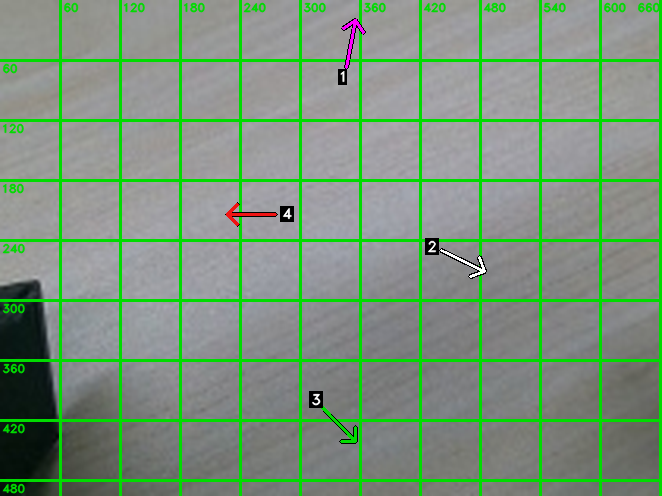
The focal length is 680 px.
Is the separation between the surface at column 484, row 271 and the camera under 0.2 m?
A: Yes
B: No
A
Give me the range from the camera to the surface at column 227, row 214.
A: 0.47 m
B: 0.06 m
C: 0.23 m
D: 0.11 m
D
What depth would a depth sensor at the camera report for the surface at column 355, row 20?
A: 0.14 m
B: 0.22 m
A
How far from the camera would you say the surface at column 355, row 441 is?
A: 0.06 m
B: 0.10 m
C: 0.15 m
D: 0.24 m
B
